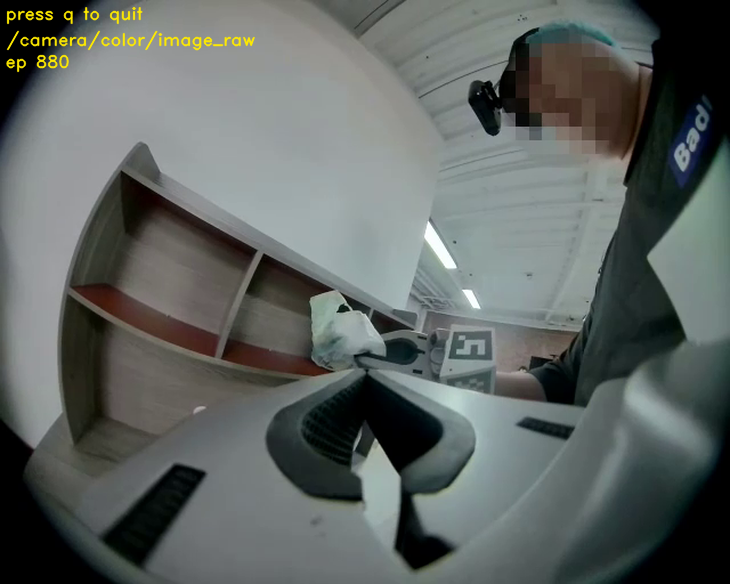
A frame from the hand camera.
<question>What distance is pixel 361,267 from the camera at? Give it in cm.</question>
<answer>From the lens, pixel 361,267 is about 61.8 cm away.</answer>
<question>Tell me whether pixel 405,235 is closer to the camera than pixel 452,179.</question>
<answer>Yes.</answer>
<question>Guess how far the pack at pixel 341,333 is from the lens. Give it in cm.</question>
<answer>The depth of the pack at pixel 341,333 is 23.6 cm.</answer>
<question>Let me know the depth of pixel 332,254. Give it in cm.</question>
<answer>Pixel 332,254 lies at roughly 53.3 cm from the camera.</answer>
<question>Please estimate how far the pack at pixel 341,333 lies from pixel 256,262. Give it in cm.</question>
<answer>Going straight from the pack at pixel 341,333 to pixel 256,262 covers 19.5 cm.</answer>
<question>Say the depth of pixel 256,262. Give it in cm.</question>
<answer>The estimated depth of pixel 256,262 from the camera is 27.1 cm.</answer>
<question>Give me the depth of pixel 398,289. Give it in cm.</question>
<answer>Along the camera's viewing axis, pixel 398,289 is 78.2 cm out.</answer>
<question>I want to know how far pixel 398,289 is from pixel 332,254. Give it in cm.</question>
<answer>The estimated distance from pixel 332,254 to pixel 398,289 is 37.4 cm.</answer>
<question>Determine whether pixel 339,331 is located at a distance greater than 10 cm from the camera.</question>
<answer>Yes.</answer>
